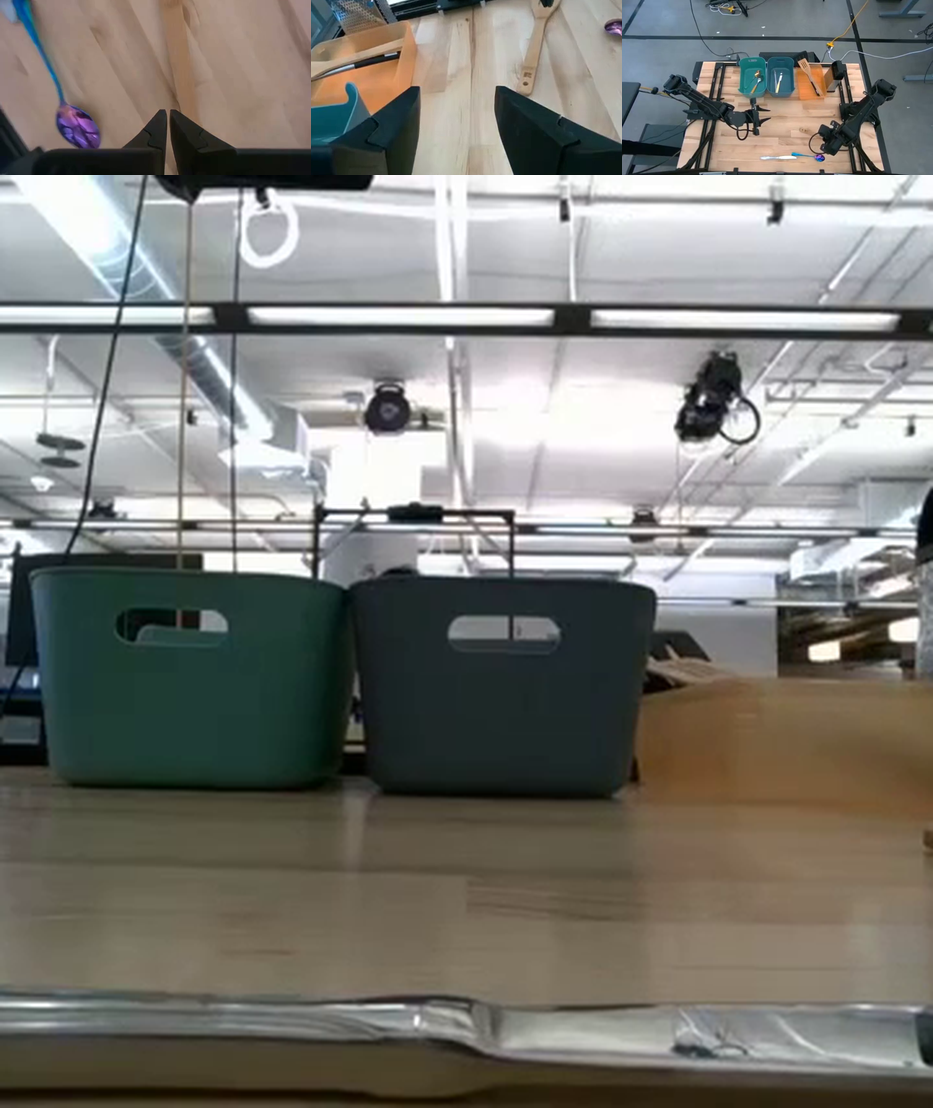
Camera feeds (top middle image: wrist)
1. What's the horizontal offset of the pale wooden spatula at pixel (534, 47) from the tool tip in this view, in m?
0.168m right
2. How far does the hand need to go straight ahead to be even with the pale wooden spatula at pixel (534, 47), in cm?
~32.9cm
